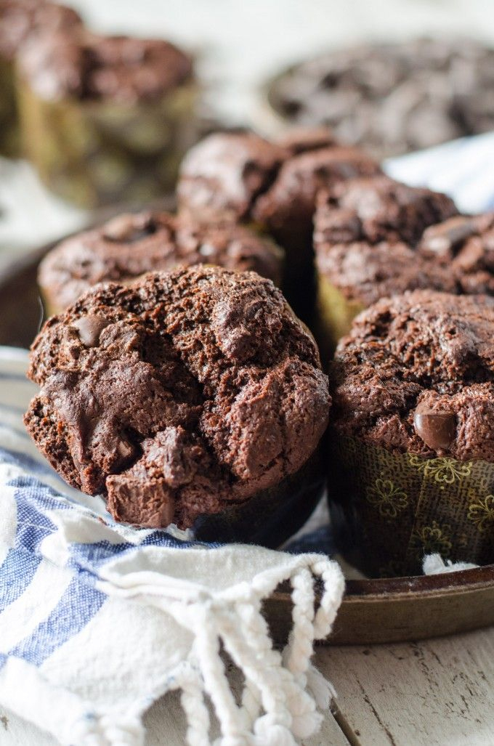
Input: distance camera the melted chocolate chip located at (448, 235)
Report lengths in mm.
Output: 344
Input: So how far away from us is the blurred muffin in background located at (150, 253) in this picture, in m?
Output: 0.345
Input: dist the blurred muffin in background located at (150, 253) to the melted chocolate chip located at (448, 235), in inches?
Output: 3.3
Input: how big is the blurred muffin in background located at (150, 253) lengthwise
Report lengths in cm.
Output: 6.6
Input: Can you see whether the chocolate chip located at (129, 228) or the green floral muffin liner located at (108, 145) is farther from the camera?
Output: green floral muffin liner
